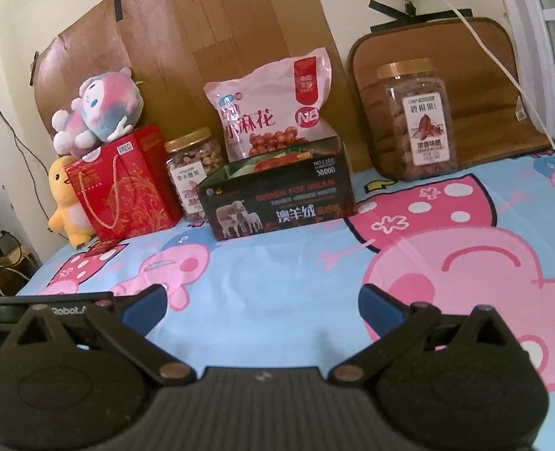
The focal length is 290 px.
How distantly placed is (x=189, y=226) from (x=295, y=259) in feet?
0.872

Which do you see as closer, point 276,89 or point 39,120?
point 276,89

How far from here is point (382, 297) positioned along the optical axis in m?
0.108

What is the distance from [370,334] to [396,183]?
274 millimetres

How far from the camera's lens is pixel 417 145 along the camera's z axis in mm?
361

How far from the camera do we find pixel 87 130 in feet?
1.548

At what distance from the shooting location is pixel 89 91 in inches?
17.74

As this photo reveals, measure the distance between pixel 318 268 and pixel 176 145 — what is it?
1.082ft

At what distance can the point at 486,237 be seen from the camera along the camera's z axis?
0.762ft

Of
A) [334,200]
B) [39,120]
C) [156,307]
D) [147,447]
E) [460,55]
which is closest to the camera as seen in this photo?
[147,447]

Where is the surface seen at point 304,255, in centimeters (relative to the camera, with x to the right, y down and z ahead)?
(2.9, 3.2, 31.5)

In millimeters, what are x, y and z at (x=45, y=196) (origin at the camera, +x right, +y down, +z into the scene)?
(-717, -83, 698)

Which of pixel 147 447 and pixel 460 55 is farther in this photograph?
pixel 460 55

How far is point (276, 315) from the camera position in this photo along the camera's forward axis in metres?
0.245

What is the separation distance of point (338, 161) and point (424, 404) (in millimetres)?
312

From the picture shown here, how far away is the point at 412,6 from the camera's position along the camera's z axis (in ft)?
1.254

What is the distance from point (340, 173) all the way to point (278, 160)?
0.374ft

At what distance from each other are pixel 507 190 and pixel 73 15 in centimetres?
91.7

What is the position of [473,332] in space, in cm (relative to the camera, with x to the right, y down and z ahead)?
(5.6, 3.0, 6.5)

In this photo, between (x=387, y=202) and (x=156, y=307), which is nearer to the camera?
(x=156, y=307)

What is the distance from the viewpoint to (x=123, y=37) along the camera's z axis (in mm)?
471

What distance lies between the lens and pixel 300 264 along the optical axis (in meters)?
0.301

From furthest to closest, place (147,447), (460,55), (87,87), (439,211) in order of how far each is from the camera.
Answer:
(87,87) > (460,55) > (439,211) > (147,447)
